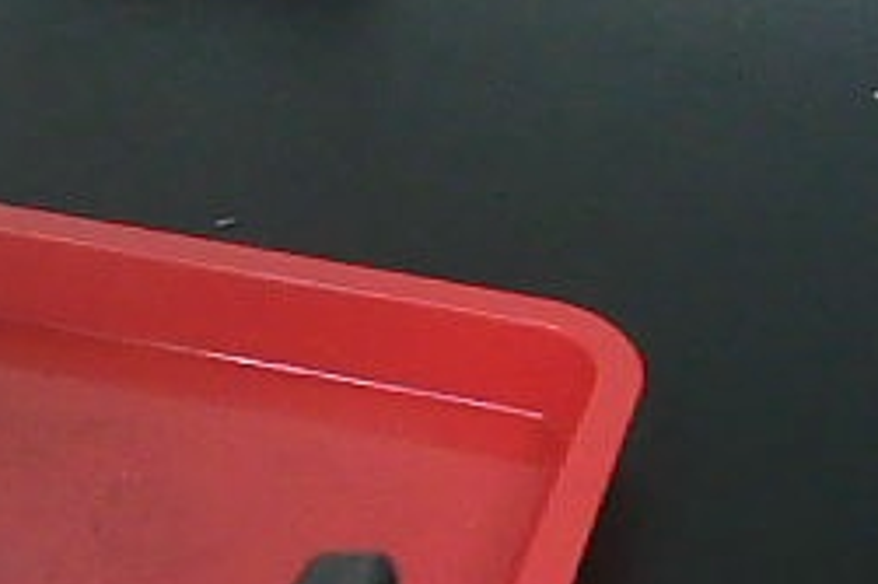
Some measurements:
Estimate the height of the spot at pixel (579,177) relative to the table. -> 0.000 metres.
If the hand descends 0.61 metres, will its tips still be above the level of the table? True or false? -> False.
